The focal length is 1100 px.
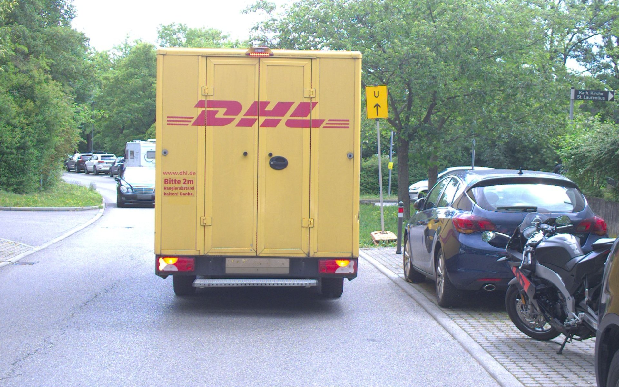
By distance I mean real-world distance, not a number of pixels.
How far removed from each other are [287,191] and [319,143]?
0.57m

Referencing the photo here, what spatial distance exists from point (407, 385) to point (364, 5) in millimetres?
16404

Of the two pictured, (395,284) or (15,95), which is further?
(15,95)

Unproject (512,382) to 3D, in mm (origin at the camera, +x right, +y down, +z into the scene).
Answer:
(1460, 1363, 7859)

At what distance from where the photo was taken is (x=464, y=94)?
26231mm

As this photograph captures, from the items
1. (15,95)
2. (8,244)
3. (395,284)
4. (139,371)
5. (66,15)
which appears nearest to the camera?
(139,371)

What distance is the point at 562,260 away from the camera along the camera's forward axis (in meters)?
8.74

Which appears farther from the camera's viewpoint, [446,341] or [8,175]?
[8,175]

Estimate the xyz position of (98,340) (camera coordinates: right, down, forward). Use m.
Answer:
(-1.84, 1.32, 9.71)

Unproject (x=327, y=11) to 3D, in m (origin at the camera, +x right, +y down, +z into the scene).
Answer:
(0.45, -3.90, 24.33)

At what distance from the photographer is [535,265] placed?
9.05 metres

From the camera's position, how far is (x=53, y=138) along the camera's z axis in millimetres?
36996

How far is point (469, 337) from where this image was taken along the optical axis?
387 inches

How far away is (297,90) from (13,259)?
319 inches

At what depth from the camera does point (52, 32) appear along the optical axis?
47.4 meters

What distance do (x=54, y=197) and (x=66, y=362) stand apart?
98.3 ft

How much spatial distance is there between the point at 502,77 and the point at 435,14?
2.18 m

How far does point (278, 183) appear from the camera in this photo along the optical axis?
10.9 metres

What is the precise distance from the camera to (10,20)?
13.7m

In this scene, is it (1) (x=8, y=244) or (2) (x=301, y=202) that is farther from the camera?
(1) (x=8, y=244)

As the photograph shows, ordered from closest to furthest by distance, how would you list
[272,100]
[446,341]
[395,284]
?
[446,341] < [272,100] < [395,284]

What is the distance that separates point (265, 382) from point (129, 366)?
1.24m

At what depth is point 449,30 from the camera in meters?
22.6
